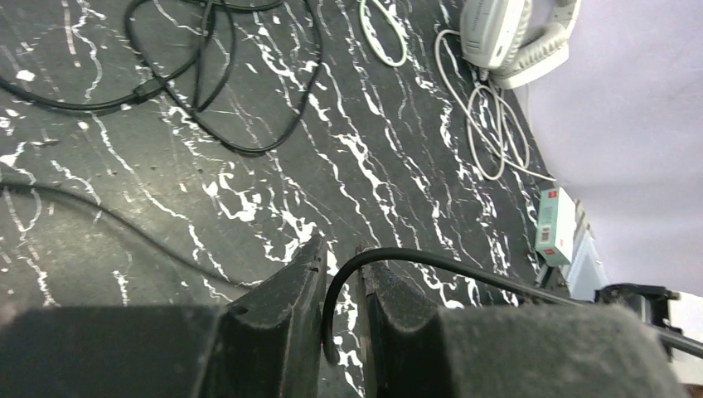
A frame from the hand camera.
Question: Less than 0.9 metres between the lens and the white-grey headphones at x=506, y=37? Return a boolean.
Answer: true

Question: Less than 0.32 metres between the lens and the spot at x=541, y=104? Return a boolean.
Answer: false

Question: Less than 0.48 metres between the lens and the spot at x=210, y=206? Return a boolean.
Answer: true

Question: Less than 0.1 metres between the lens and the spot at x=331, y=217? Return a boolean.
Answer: false

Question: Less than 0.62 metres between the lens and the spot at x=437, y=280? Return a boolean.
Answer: true

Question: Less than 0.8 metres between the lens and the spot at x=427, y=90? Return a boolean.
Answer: true

